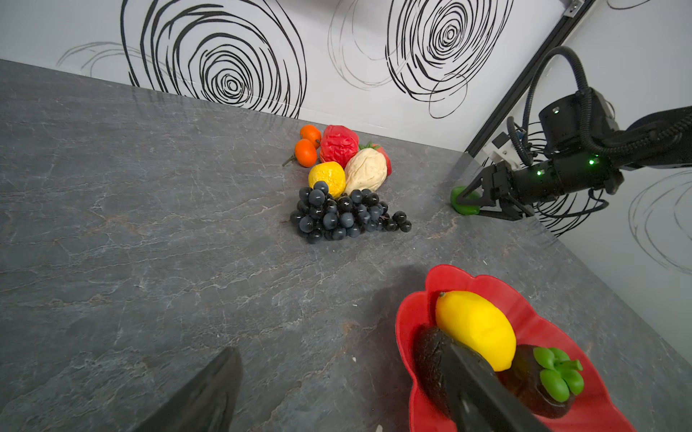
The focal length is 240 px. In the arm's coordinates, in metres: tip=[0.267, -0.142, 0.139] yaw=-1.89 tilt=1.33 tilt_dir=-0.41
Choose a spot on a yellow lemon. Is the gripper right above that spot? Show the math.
Yellow lemon: at (469, 318)
Spot straight below the gripper: (278, 426)
Offset right in the image ≈ 0.162 m
Offset up in the image ≈ 0.078 m
Image right, in the arm's axes = (cos(yaw), sin(yaw)) = (cos(-1.89), sin(-1.89)) = (-0.314, -0.949)
Image up, in the arm's axes = (-sin(yaw), cos(yaw)) = (0.949, -0.314)
Move = offset right × image right + offset up × image up = 0.162 × (-0.314, -0.949) + 0.078 × (0.949, -0.314) = (0.023, -0.178) m
Goal = tip + move = (0.267, -0.142) + (0.023, -0.178) = (0.290, -0.320) m
Length of the move = √(0.023² + (-0.178)²) = 0.179 m
Lined up (within 0.02 m)? 0.179 ≥ 0.02, so no
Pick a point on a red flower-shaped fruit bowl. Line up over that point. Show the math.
Red flower-shaped fruit bowl: at (594, 414)
Spot straight below the gripper: (278, 426)
Offset right in the image ≈ 0.306 m
Offset up in the image ≈ 0.019 m
Image right, in the arm's axes = (cos(yaw), sin(yaw)) = (cos(-1.89), sin(-1.89)) = (-0.314, -0.949)
Image up, in the arm's axes = (-sin(yaw), cos(yaw)) = (0.949, -0.314)
Move = offset right × image right + offset up × image up = 0.306 × (-0.314, -0.949) + 0.019 × (0.949, -0.314) = (-0.078, -0.296) m
Goal = tip + move = (0.267, -0.142) + (-0.078, -0.296) = (0.189, -0.438) m
Length of the move = √((-0.078)² + (-0.296)²) = 0.306 m
Lined up before moving (within 0.02 m)? 0.306 ≥ 0.02, so no
